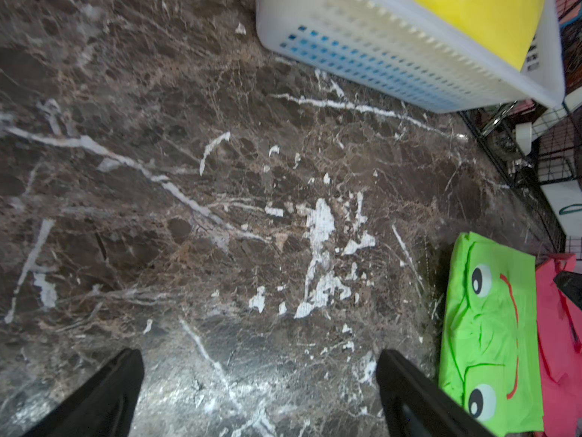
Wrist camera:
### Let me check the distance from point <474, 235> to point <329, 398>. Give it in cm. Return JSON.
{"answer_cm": 25.1}

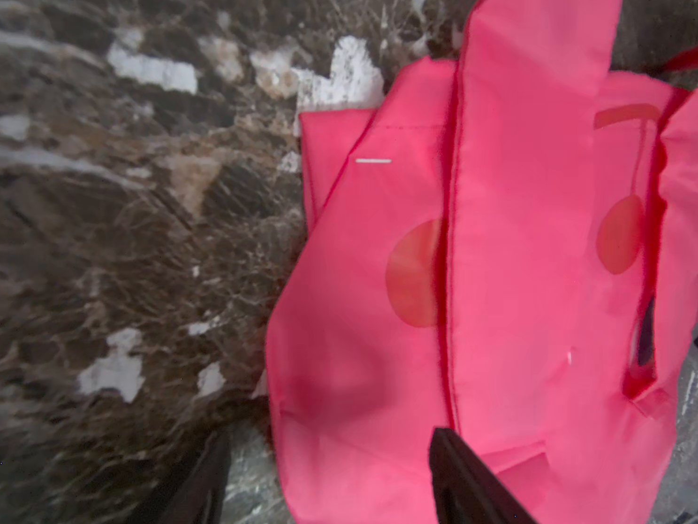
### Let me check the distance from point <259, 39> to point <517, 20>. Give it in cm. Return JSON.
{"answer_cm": 8.8}

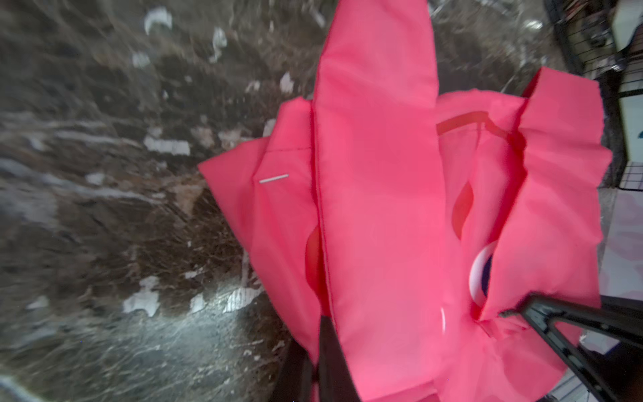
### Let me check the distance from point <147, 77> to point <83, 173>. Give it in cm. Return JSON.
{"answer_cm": 4.5}

